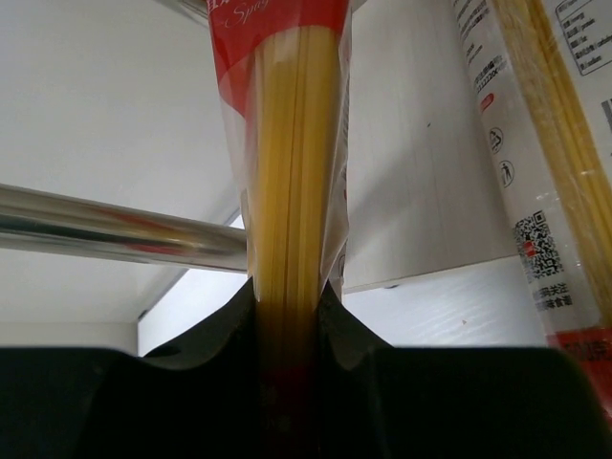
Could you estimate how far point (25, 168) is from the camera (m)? 0.390 meters
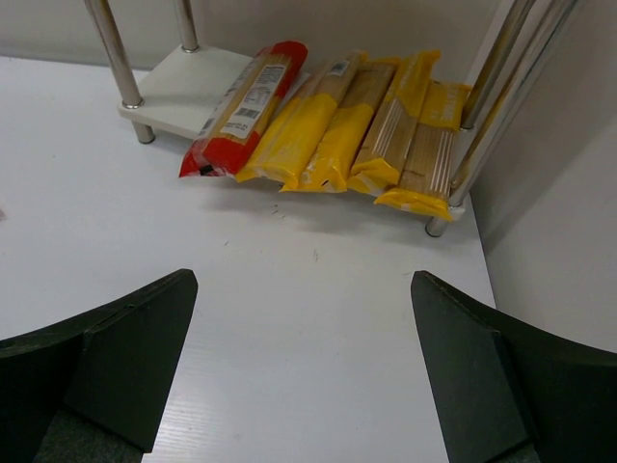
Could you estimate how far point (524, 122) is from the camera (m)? 0.493 meters
